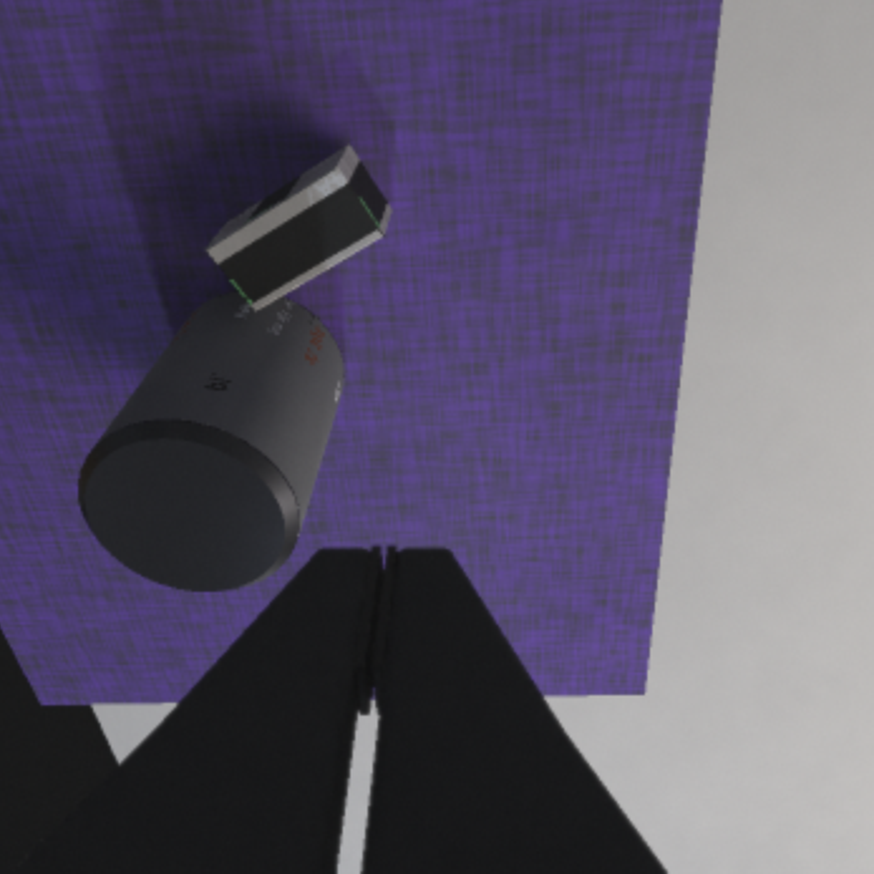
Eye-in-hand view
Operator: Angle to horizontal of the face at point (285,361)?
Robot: around 90°
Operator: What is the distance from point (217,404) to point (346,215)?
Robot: around 83 millimetres
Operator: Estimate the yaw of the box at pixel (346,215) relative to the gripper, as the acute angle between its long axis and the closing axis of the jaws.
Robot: around 31°
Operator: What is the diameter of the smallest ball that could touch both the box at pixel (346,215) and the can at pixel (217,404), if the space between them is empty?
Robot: around 4 millimetres
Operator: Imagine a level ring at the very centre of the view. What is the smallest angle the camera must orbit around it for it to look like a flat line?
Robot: around 56°
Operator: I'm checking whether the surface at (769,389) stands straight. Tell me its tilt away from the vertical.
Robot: around 90°
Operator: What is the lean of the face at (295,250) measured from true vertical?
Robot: around 90°
